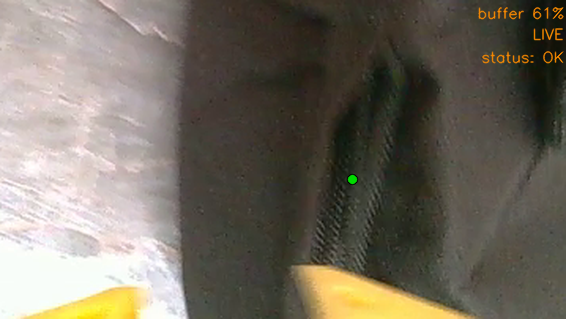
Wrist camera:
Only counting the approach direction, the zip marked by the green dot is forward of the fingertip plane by 4.6 cm.
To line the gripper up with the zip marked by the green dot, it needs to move 3.0 cm right.
